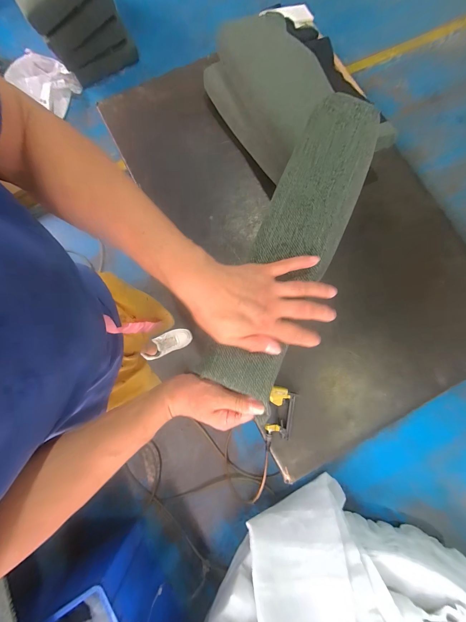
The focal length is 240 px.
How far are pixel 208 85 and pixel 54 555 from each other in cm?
217.8

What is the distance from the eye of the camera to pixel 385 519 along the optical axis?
3.615ft

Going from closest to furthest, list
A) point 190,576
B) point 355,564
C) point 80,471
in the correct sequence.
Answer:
1. point 80,471
2. point 355,564
3. point 190,576

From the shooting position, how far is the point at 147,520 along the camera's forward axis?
1.114 m

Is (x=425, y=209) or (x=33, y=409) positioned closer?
(x=33, y=409)

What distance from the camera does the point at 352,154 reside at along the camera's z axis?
12.95 inches

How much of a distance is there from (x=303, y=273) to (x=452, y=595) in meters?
1.421

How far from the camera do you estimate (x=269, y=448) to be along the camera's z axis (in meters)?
0.939

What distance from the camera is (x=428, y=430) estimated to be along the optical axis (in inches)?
45.69

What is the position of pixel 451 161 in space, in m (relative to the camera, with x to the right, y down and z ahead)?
(1.303, -0.893, 1.449)

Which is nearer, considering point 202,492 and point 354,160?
point 354,160

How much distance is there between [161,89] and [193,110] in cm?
18.1

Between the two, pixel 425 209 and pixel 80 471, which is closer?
pixel 80 471

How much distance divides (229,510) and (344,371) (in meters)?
0.863

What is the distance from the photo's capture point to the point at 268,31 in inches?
38.34

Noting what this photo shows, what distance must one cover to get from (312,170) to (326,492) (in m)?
1.251

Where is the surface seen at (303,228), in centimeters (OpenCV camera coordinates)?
(9.1, -10.6, 31.3)

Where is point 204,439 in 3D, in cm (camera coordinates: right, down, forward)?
(-14.2, 63.5, 119.9)

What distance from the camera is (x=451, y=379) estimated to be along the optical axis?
91.6 centimetres

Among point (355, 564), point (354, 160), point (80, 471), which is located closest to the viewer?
point (80, 471)

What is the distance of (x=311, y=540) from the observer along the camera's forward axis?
0.936m

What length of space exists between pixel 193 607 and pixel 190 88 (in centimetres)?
233.1

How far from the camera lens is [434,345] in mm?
958
